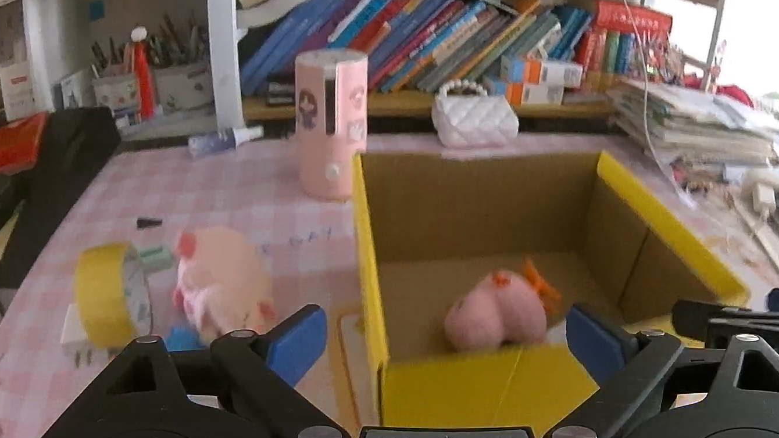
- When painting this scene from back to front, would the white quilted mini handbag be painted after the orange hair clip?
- No.
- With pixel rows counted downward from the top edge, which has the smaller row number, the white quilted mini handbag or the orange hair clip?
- The white quilted mini handbag.
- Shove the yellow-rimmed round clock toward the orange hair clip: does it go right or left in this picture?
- Right.
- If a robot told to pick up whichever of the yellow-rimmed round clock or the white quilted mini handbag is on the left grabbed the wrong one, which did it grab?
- The white quilted mini handbag.
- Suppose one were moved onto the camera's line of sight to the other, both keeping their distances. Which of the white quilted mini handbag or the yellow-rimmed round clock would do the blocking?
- The yellow-rimmed round clock.
